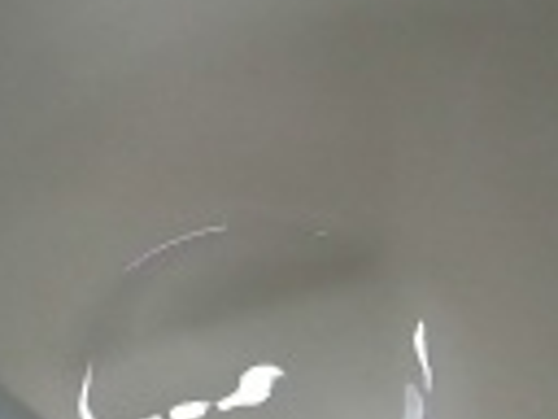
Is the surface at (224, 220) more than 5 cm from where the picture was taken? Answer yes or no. Yes
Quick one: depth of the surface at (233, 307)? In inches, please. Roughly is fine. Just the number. 5
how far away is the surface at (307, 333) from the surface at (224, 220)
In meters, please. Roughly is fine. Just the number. 0.02
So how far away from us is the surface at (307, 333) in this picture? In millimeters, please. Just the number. 116
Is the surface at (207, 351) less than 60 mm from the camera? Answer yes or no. No
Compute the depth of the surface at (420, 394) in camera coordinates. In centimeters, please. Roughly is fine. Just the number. 11
